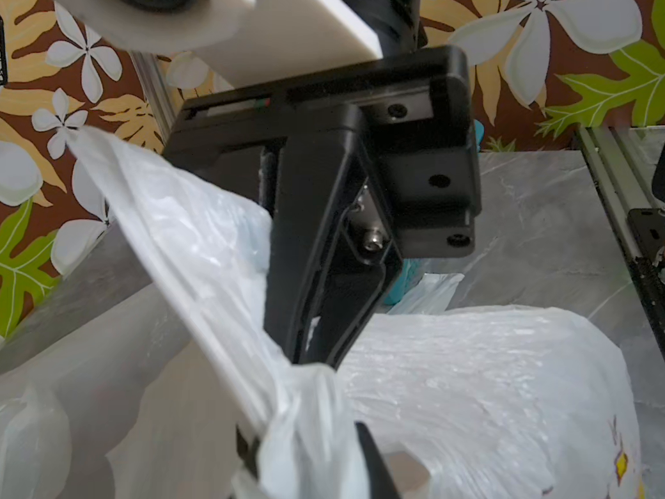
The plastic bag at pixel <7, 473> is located 236 millimetres from the end effector's fingertips.
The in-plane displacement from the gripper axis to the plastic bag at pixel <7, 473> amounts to 167 millimetres left and 142 millimetres down.
